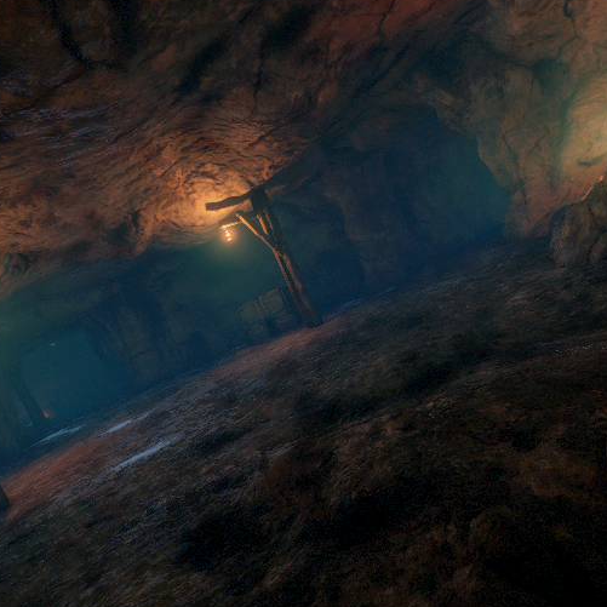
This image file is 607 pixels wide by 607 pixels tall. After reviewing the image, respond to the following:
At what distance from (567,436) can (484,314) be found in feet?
12.2

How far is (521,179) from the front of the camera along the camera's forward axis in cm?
987

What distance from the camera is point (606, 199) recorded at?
18.0 ft

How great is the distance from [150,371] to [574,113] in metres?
17.5

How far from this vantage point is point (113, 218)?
35.3 ft

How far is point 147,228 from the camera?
38.0ft

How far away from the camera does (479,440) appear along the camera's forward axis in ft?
7.12

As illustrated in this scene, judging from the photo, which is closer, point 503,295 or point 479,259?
point 503,295

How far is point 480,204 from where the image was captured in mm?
18911

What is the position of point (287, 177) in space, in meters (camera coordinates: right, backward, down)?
(-0.51, -13.20, -4.12)

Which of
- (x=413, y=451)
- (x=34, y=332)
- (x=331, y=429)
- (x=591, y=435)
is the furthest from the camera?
(x=34, y=332)

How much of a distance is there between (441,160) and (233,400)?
48.6 ft

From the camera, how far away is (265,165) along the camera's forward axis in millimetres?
10775

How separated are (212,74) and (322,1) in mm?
1955

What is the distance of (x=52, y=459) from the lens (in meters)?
9.31

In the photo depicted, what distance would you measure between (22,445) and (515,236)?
19188 millimetres

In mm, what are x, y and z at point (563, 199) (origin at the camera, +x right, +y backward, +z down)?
(6168, -9249, -2433)

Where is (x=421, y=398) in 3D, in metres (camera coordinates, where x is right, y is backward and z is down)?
(1.02, -3.29, 0.83)

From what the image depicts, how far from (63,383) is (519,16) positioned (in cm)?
2738

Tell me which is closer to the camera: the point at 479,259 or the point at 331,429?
the point at 331,429

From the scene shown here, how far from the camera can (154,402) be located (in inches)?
452

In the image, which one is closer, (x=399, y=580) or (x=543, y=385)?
(x=399, y=580)

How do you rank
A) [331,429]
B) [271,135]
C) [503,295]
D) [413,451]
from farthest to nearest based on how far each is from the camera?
[271,135] > [503,295] > [331,429] > [413,451]
